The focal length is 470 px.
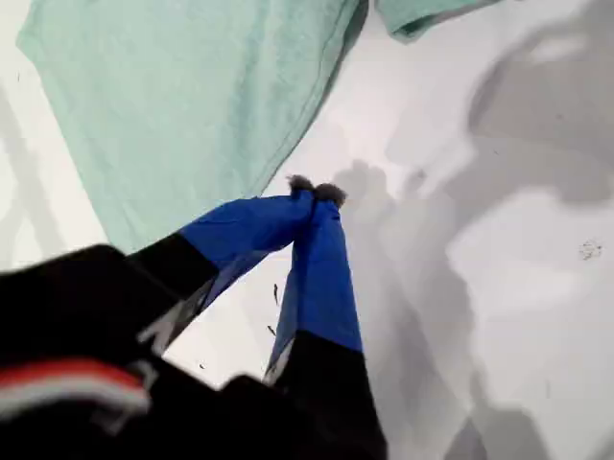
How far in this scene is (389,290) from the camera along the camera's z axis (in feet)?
0.58

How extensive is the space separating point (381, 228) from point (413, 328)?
1.51 inches

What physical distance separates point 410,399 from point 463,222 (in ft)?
0.23

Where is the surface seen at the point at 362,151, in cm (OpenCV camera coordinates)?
(2.2, -3.0, 17.8)

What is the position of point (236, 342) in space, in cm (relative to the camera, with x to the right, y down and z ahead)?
(-3.2, 5.3, 22.2)

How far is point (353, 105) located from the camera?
0.18 meters

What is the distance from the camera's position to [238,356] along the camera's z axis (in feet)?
0.73

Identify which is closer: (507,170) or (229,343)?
(507,170)

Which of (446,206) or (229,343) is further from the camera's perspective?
(229,343)

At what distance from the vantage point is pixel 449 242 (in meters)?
0.16

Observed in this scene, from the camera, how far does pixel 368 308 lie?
18.2 cm

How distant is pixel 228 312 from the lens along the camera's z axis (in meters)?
0.22

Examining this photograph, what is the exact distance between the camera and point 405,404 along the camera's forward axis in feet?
0.59

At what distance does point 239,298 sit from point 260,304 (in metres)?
0.01

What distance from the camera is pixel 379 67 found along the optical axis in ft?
0.56

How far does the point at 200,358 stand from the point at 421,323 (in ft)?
0.39

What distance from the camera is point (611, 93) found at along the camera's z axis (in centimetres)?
13.6

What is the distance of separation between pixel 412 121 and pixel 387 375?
3.77 inches

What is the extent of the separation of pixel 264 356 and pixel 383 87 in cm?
12.7

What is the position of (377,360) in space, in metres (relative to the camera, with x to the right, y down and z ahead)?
(0.028, 0.051, 0.182)
